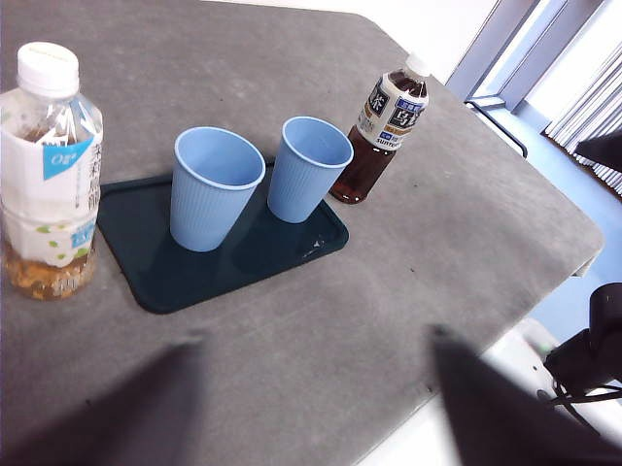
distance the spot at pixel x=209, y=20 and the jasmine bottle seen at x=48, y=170 62.0 centimeters or so.
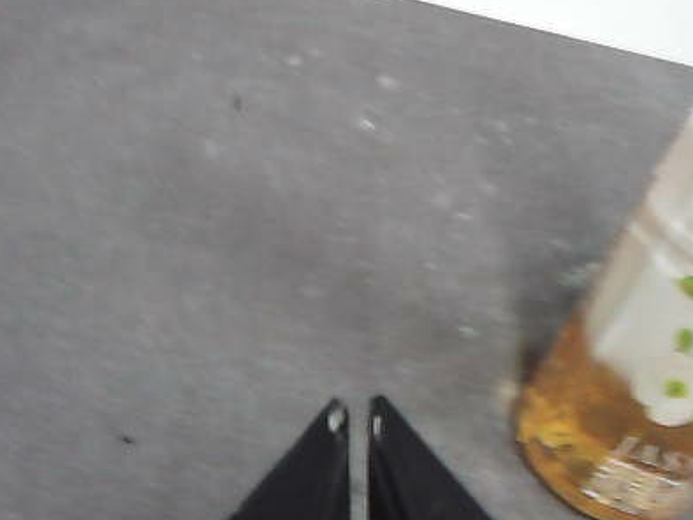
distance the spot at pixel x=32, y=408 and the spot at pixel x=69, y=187 12.6 centimeters or so.
